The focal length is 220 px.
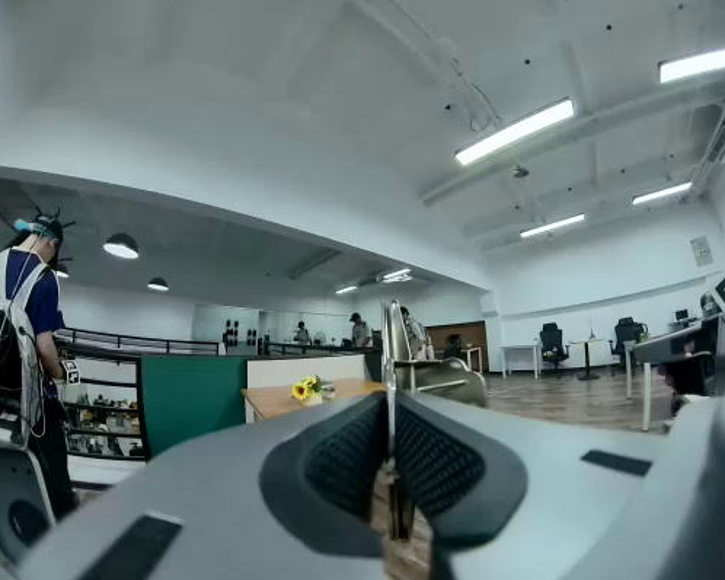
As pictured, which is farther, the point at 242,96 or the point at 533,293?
the point at 533,293

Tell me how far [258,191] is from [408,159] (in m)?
2.217

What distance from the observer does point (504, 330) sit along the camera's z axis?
465.1cm

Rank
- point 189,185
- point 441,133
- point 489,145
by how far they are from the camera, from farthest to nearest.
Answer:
point 441,133 > point 489,145 > point 189,185

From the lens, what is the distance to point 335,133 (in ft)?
8.331

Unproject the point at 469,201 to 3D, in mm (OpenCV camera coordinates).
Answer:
(1956, -1627, 3576)

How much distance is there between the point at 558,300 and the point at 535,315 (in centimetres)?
62.5

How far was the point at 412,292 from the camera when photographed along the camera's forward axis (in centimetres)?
658.5

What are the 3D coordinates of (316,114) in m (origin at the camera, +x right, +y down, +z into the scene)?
(-0.610, -2.174, 2.267)

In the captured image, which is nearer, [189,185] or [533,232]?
[189,185]

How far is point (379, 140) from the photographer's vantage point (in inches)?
103.16

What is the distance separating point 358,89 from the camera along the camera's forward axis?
1.942 meters

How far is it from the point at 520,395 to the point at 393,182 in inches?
157.32

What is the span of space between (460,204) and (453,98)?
207.5cm

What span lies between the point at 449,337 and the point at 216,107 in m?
3.683

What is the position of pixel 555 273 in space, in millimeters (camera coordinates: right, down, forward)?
(4282, -343, 3845)

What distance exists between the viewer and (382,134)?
2.530m

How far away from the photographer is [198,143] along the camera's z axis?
149.3 cm

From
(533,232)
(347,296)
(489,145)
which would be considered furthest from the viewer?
(347,296)

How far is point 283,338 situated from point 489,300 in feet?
17.952

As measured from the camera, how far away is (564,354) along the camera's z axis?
330.5 cm

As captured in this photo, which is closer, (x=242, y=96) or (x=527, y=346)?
(x=242, y=96)

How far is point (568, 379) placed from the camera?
2.942 m
